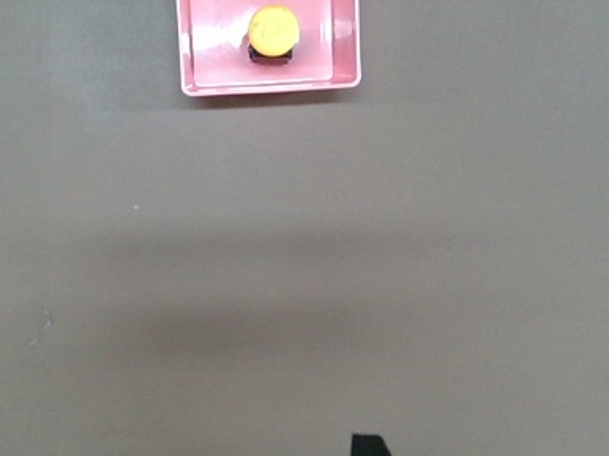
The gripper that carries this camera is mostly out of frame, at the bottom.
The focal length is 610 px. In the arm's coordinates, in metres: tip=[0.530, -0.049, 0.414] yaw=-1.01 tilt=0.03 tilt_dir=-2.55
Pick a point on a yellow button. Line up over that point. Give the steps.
Yellow button: at (273, 29)
Going straight down, the gripper lands at: (200, 228)
Gap right in the picture ≈ 0.059 m
Gap up in the picture ≈ 0.166 m
Picture right, in the arm's axes = (cos(yaw), sin(yaw)) = (cos(-1.01), sin(-1.01)) = (0.532, -0.847)
Picture up, in the arm's axes = (-sin(yaw), cos(yaw)) = (0.847, 0.532)
Move = gap right × picture right + gap up × picture up = 0.059 × (0.532, -0.847) + 0.166 × (0.847, 0.532) = (0.172, 0.038) m
New position = tip + move = (0.530, -0.049) + (0.172, 0.038) = (0.702, -0.011) m
Distance to move = √(0.172² + 0.038²) = 0.176 m
Lined up to begin with (within 0.02 m)? 0.176 ≥ 0.02, so no
